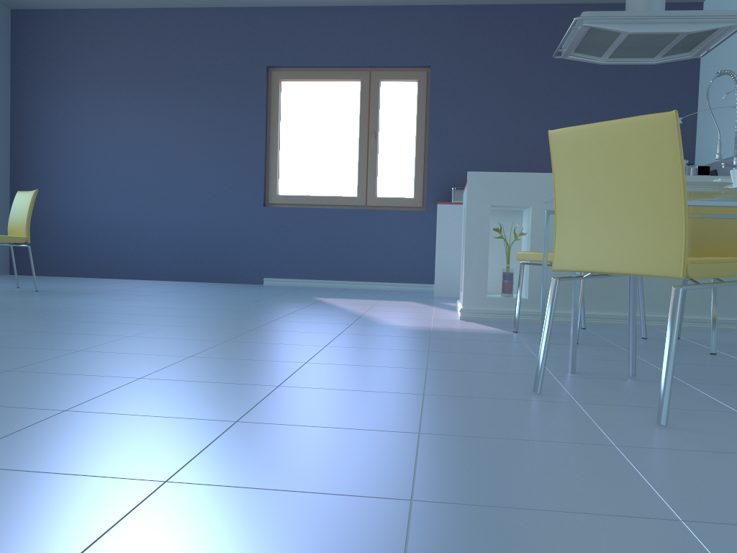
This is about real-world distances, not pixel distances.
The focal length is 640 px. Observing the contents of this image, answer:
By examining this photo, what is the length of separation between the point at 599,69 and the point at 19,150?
17.5 feet

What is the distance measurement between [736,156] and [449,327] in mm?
2636

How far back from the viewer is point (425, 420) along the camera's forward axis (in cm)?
142

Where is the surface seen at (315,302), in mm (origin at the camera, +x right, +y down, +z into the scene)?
(-353, 170, 4255)

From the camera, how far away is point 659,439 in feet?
4.35

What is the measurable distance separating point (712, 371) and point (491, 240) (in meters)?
1.79

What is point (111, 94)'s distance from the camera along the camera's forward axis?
593 centimetres

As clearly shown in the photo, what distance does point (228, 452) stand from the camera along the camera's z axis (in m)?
1.16

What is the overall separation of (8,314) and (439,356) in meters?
2.14

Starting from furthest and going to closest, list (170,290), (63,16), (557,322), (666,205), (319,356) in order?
1. (63,16)
2. (170,290)
3. (557,322)
4. (319,356)
5. (666,205)

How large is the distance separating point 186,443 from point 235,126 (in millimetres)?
4984

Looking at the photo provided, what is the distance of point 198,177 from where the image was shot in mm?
5868

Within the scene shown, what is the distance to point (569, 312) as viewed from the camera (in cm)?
339

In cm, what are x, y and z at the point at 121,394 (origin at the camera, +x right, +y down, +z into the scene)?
(-61, 29, 157)

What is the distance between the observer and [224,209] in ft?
19.2

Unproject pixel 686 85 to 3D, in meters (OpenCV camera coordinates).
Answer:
(2.67, -1.60, 5.36)

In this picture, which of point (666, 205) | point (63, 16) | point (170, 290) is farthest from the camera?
point (63, 16)

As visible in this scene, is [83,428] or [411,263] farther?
[411,263]

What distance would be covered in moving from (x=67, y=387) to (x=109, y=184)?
4793 mm

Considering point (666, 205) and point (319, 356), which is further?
point (319, 356)

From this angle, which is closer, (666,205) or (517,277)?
(666,205)

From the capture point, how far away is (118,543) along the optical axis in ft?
2.62

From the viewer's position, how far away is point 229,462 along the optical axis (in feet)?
3.63
